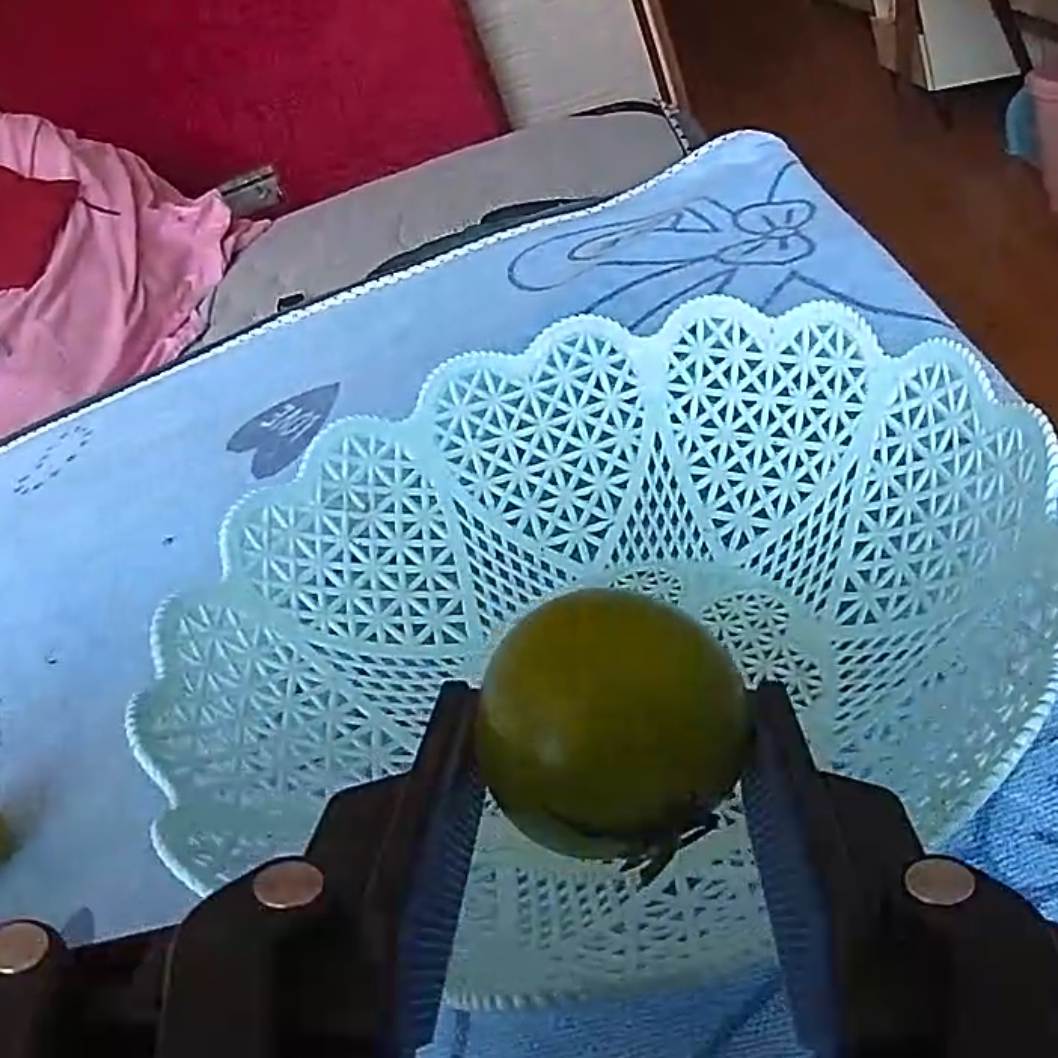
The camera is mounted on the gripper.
To get to the green fruit at pixel (611, 731) in this view, which way must the white lattice basket at pixel (853, 507) slide, left or right?
[A] right
[B] left
Answer: [B]
Is the green fruit at pixel (611, 731) narrow enough for the jaws at an opening of 2 centimeters?
[A] Yes
[B] No
Answer: [B]
Thinking about the green fruit at pixel (611, 731), would the white lattice basket at pixel (853, 507) need to go farther away from the camera or closer to the camera to end up in the same spot?
[A] farther
[B] closer
Answer: [B]
Down or up: in the picture, where is the white lattice basket at pixel (853, 507) compared with the green fruit at pixel (611, 731)?
[A] up
[B] down
Answer: [A]
